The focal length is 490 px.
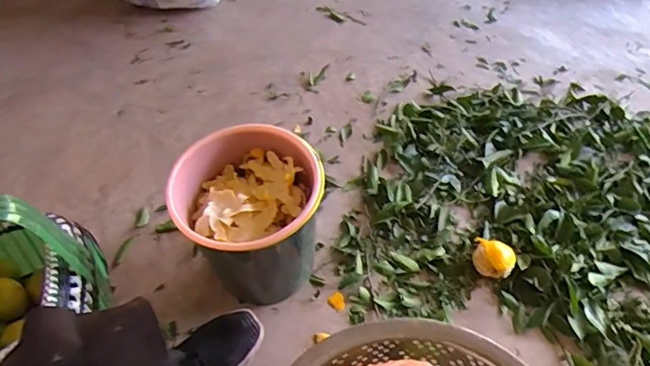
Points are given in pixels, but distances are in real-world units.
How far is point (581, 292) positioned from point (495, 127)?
382mm

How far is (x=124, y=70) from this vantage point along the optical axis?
121.1cm

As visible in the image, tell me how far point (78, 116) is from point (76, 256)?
0.531m

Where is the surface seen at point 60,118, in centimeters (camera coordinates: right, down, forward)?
(-59.3, -14.5, 110.4)

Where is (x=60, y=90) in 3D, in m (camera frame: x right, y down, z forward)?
(-0.622, -0.218, 1.158)

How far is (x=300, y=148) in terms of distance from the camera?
746mm

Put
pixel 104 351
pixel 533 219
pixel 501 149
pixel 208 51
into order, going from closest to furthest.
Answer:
pixel 104 351 < pixel 533 219 < pixel 501 149 < pixel 208 51

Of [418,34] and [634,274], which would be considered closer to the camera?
[634,274]

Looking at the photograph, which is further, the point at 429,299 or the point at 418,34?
the point at 418,34

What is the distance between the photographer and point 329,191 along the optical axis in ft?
3.233

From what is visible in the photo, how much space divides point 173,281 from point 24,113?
0.577 metres

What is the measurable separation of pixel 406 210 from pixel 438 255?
4.19 inches

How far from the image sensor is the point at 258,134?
2.541ft

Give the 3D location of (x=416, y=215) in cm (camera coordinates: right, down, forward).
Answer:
(17.3, 6.1, 93.4)

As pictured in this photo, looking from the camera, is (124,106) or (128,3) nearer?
(124,106)

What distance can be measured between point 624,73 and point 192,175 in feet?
3.357

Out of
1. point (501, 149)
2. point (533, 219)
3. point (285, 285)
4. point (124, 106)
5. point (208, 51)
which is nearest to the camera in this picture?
point (285, 285)

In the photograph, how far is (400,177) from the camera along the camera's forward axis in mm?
990

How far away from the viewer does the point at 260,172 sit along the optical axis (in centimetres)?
79.2

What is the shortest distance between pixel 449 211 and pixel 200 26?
2.727 ft

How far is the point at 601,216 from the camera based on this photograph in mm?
911

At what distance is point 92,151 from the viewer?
105.3 centimetres

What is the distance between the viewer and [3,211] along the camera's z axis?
0.584m
